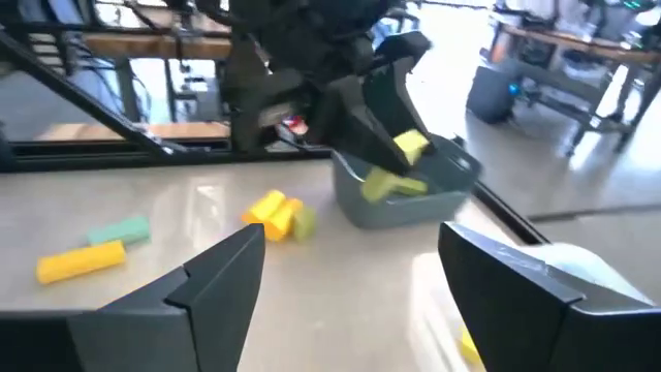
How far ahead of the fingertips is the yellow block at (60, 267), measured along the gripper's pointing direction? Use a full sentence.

Moving straight along its axis, the tool tip reaches the level of the yellow block at (60, 267) after 0.189 metres.

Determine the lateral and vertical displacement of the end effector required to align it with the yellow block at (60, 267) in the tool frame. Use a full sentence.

Aligning the claw with the yellow block at (60, 267) in gripper coordinates takes 0.282 metres to the left and 0.143 metres down.

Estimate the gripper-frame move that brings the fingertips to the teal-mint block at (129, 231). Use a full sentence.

Using the gripper's own axes, the move from the fingertips to the teal-mint block at (129, 231) is 0.249 metres to the left, 0.140 metres down and 0.258 metres forward.

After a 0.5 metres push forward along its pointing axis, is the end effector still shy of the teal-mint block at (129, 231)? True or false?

False.

